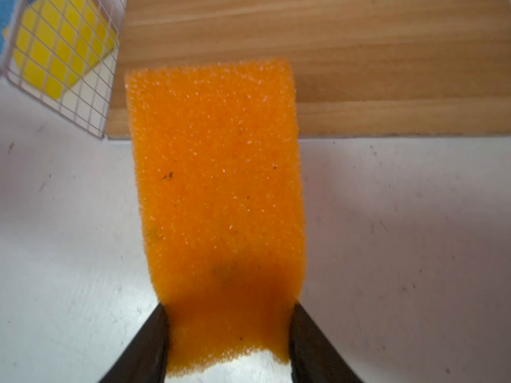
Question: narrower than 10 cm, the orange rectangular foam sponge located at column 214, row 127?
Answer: yep

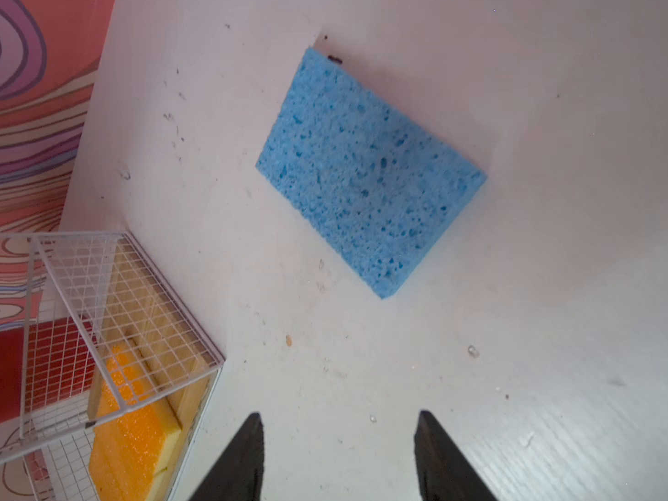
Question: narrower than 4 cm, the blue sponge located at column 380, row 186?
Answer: nope

